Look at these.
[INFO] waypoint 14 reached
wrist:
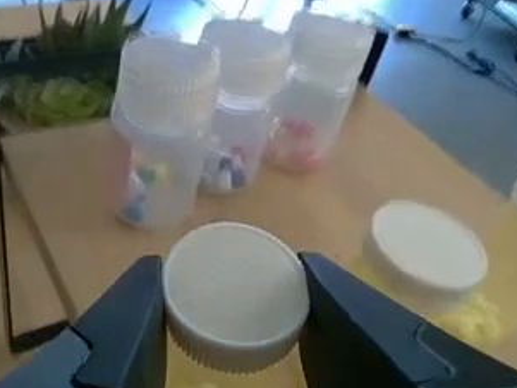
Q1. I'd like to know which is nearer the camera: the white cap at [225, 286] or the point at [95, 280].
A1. the white cap at [225, 286]

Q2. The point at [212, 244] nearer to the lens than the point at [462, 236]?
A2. yes

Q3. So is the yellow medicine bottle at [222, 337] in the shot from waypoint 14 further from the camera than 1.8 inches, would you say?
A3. yes

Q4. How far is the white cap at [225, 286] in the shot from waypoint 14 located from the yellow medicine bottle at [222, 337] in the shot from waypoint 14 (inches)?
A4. 0.4 inches

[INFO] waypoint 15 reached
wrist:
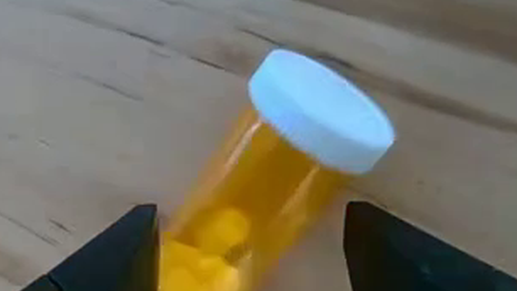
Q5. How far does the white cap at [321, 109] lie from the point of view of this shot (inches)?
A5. 3.6 inches

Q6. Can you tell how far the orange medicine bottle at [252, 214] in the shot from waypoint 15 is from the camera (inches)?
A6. 4.4 inches

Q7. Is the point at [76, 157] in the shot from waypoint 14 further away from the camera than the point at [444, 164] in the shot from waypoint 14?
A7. no

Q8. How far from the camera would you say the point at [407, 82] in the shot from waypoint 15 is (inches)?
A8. 4.3 inches

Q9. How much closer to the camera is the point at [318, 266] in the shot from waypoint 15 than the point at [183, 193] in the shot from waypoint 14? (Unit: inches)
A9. 2.6 inches

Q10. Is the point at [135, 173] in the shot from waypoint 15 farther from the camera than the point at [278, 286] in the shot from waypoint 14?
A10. yes

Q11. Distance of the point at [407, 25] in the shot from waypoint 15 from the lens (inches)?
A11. 4.2 inches

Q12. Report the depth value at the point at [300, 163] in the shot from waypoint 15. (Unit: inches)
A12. 4.2 inches

